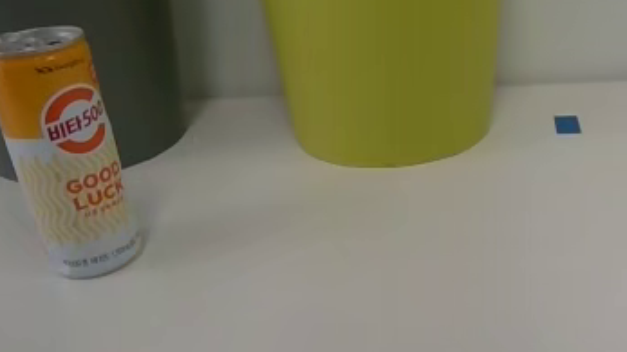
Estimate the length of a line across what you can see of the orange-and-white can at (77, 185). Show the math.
Physical size: about 14.0 cm
Edges: (25, 30), (106, 272)
Size in the image = sqrt((106 - 25)^2 + (272 - 30)^2) = 255 px
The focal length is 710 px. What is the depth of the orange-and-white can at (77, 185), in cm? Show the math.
Distance = focal length * physical size / size in the image = 710 * 14.0 / 255 = 39.0 cm
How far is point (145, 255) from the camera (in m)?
0.430
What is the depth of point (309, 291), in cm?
38.5
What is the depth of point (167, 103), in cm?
57.4
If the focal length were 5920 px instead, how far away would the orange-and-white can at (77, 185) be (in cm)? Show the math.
Distance = focal length * physical size / size in the image = 5920 * 14.0 / 255 = 325.0 cm
